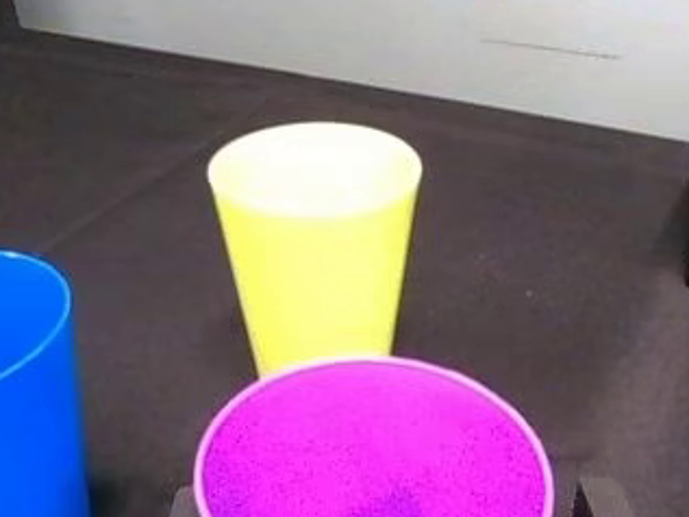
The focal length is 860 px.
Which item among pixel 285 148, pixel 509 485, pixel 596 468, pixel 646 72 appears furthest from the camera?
pixel 646 72

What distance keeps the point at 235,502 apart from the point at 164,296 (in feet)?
0.615

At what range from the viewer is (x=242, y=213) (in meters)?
0.239

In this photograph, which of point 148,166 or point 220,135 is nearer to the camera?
point 148,166

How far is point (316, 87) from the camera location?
0.539m

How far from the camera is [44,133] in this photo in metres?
0.493

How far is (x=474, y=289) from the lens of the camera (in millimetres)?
348

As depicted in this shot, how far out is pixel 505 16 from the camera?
2.456 ft

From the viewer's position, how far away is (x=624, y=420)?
0.280 meters

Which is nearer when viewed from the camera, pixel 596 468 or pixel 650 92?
pixel 596 468

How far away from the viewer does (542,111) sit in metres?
0.770

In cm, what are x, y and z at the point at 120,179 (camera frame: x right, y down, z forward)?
(-11.4, -4.0, 43.9)

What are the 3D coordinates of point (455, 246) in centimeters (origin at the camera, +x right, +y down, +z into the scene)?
(4.9, -0.5, 37.7)

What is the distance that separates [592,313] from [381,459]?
174 mm

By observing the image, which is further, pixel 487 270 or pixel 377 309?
pixel 487 270

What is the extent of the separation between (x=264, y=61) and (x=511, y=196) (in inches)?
21.34

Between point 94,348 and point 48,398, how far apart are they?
13.1 centimetres

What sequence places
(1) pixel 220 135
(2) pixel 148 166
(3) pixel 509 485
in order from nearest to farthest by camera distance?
1. (3) pixel 509 485
2. (2) pixel 148 166
3. (1) pixel 220 135

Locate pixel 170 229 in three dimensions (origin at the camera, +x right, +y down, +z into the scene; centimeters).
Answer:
(-8.0, -1.3, 39.6)

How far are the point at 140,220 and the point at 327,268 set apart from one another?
18.6 cm

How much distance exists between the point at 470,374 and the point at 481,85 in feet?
1.747

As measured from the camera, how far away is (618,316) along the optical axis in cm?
33.0

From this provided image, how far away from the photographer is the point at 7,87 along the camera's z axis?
55.7 cm
